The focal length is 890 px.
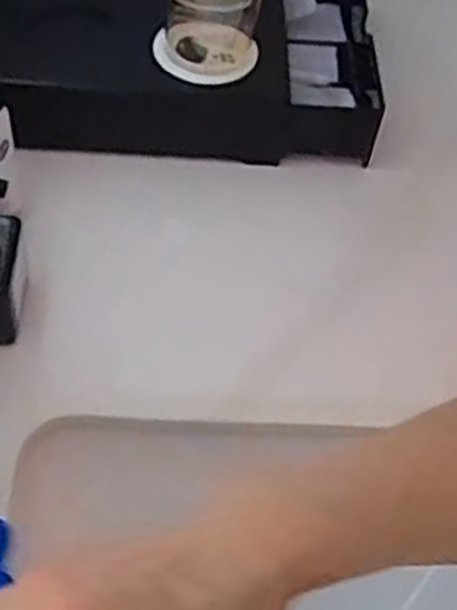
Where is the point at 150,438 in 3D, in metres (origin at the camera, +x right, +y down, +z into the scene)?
(-0.054, 0.092, 0.621)

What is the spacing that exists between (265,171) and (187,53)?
0.396 ft

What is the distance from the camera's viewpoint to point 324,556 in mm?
346

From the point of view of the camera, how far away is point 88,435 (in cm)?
61.1

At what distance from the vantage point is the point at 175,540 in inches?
13.58

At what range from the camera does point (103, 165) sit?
29.02 inches

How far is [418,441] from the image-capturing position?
354 mm

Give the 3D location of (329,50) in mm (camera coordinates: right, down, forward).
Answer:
(94, -237, 821)

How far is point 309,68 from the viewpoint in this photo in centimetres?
79.9

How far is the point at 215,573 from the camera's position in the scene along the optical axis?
328 millimetres

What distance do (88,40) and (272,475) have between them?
0.472 meters

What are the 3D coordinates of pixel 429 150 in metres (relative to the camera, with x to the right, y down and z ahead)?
(0.175, -0.136, 0.783)

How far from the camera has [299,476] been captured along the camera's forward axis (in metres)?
0.356

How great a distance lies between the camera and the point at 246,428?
2.062ft
